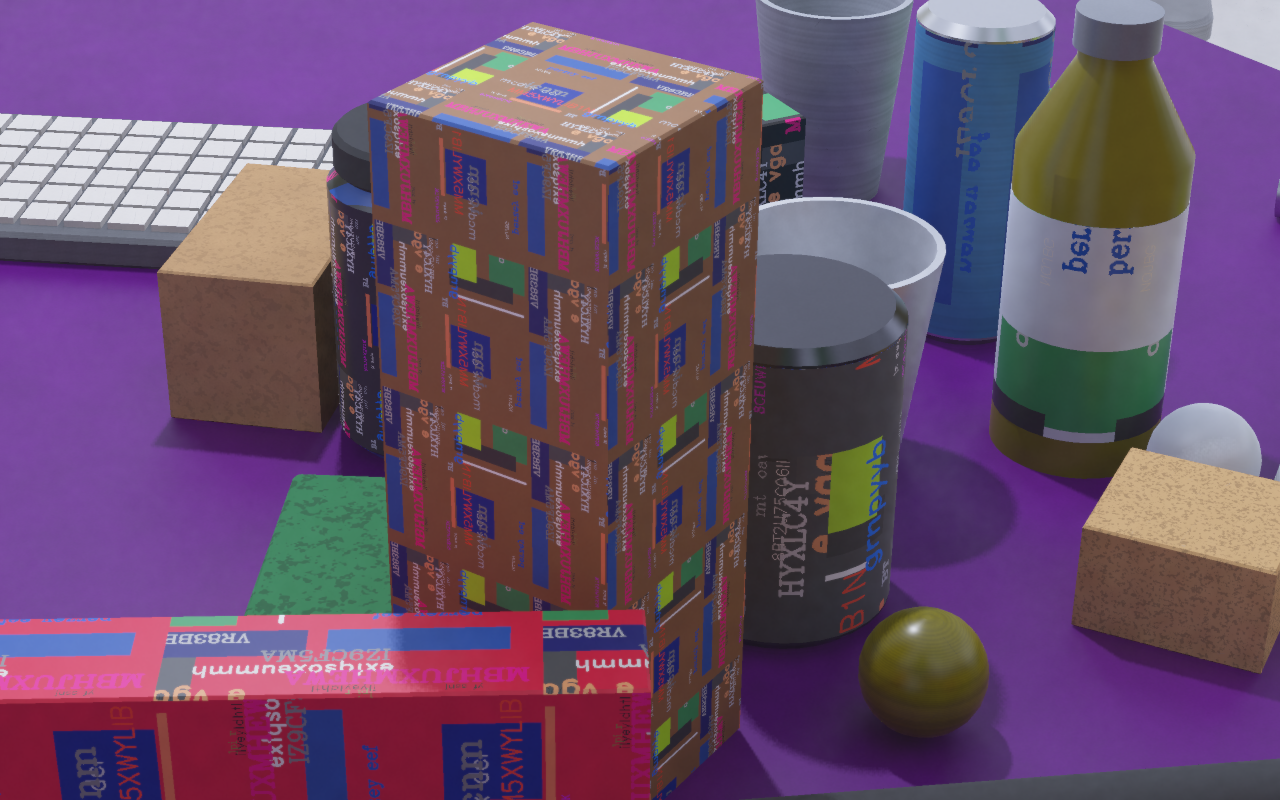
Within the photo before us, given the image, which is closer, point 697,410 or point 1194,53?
point 697,410

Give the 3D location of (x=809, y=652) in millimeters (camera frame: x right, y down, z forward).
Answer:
(55, 82, 779)

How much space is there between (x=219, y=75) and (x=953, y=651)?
2.067 feet

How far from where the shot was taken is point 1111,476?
2.879 feet

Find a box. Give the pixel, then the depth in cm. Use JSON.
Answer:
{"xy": [1184, 560], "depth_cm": 76.3}

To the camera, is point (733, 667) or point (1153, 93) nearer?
point (733, 667)

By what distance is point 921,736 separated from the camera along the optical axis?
73.0 centimetres

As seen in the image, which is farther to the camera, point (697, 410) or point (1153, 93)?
point (1153, 93)

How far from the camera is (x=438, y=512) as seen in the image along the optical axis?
67.1 centimetres

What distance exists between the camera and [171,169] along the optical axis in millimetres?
1070

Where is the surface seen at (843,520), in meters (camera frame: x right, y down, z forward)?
(0.064, 0.038, 0.757)

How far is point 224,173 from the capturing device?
3.514 feet

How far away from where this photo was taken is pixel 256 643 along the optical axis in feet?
2.017

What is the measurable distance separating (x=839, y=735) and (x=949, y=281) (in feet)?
0.871

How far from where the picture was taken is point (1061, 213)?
831mm

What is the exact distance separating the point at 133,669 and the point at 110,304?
411mm

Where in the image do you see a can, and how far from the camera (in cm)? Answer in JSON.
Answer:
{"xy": [972, 144], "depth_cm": 92.1}

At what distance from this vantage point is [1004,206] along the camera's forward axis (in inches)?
36.81

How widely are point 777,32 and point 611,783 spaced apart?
50.6 centimetres
